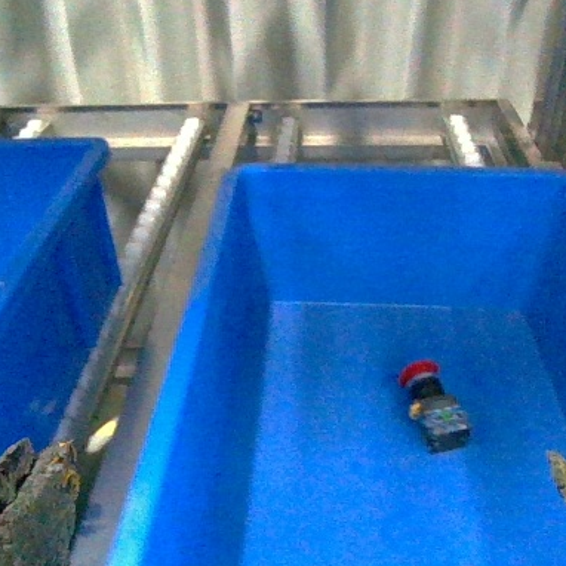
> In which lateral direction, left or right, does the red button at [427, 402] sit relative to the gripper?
right
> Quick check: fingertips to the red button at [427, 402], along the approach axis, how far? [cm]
34.1 centimeters
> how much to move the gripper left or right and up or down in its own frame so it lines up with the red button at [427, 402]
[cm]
right by 12.1 centimeters; down by 24.4 centimeters
